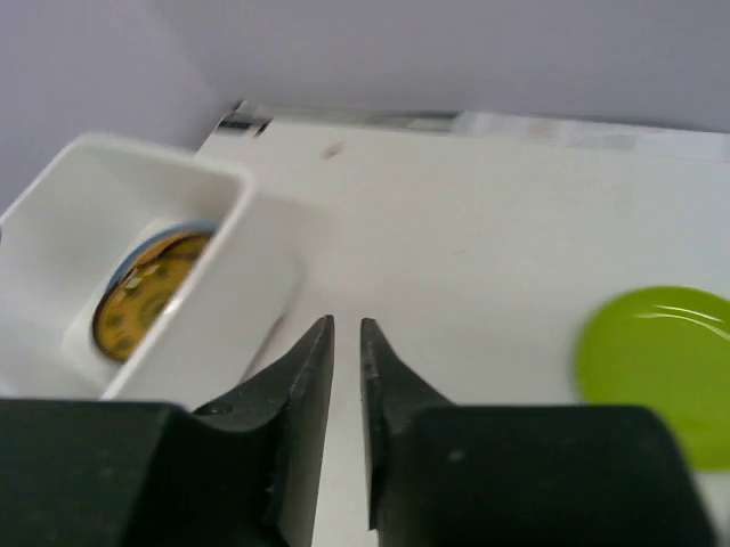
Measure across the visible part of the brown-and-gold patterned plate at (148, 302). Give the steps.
Real size ≈ 18.3 cm
Opposite edges: (98, 350), (185, 225)
Size in pixels = √((185 − 98)² + (350 − 225)²) = 152 px
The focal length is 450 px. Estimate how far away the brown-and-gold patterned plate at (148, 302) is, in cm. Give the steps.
Distance = focal length × real size ÷ size in pixels = 450 × 18.3 ÷ 152 = 54.2 cm
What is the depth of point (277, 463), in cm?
6.3
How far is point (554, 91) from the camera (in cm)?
52.9
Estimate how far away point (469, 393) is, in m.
0.41
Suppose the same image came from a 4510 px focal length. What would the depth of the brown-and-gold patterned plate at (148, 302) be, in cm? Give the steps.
Distance = focal length × real size ÷ size in pixels = 4510 × 18.3 ÷ 152 = 543.0 cm
